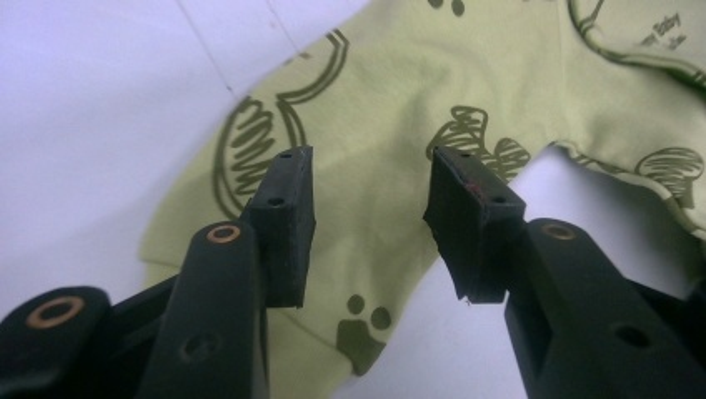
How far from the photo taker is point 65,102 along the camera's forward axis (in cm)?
11.7

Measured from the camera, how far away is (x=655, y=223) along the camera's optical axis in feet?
0.548

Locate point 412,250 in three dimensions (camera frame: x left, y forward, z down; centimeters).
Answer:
(-2.0, 12.6, 1.8)

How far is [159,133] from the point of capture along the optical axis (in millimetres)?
122

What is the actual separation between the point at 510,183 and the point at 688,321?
96mm

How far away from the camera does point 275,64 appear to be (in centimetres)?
13.5

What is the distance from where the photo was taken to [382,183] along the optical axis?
0.428ft

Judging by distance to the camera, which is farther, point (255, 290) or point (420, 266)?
point (420, 266)

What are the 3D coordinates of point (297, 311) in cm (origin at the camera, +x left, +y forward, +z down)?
(1.8, 11.7, 3.6)

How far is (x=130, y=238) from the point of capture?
0.115m

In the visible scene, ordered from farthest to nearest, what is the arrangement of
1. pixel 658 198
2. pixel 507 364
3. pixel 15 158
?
pixel 658 198 → pixel 507 364 → pixel 15 158

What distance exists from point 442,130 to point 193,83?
0.095m

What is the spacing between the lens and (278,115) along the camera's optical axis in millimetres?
124

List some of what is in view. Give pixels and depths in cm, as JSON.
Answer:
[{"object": "sleeve cloth", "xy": [375, 100], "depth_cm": 13.7}]

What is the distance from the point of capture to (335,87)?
0.434ft

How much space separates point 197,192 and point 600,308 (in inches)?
4.49

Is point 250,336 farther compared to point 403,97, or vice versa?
point 403,97

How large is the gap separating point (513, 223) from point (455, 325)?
0.220 feet
